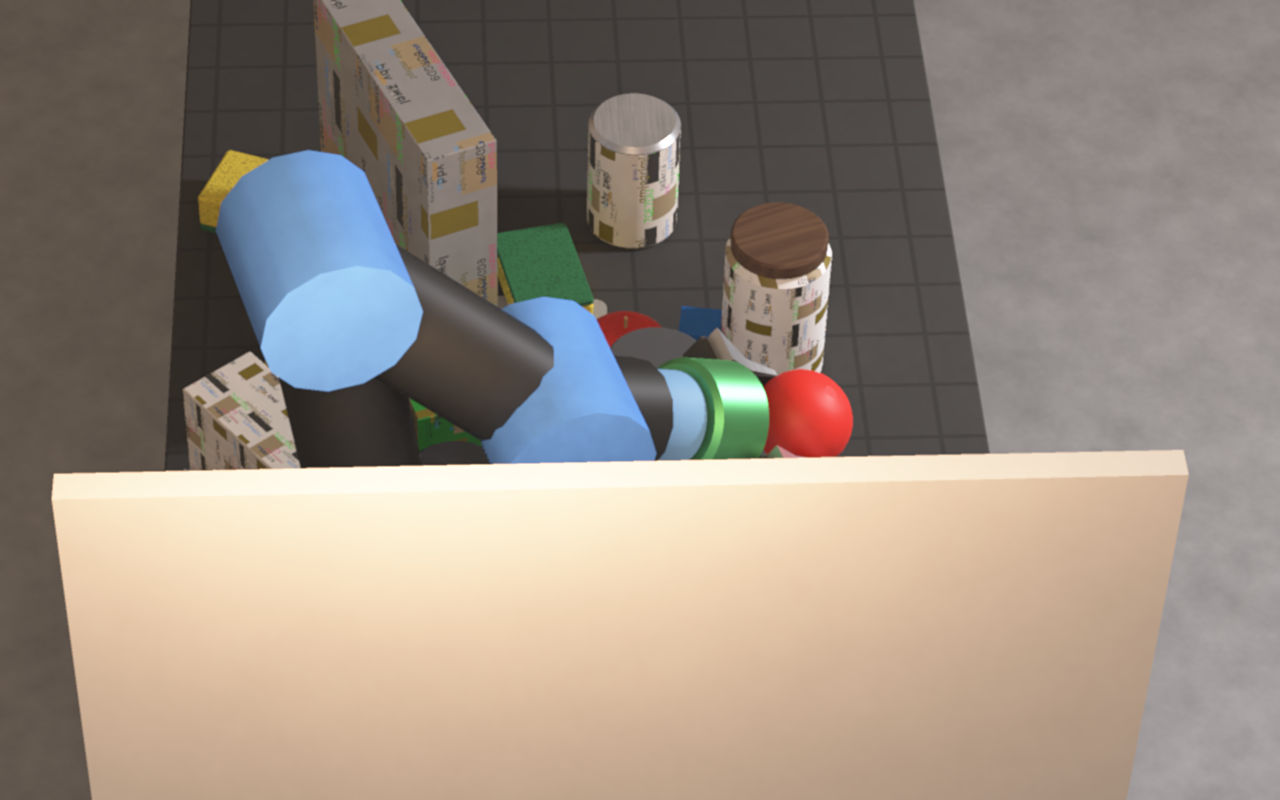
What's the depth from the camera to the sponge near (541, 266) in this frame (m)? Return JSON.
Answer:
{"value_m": 2.89}
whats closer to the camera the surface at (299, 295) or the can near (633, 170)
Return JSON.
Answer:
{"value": "surface at (299, 295)"}
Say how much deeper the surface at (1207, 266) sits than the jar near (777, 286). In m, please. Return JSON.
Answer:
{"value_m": 1.18}
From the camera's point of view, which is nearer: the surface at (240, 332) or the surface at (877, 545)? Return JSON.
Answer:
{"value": "surface at (877, 545)"}
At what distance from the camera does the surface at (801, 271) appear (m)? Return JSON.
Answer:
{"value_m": 2.74}
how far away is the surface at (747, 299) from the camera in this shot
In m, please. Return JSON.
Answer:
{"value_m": 2.76}
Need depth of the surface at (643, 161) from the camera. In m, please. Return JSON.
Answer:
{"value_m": 2.87}
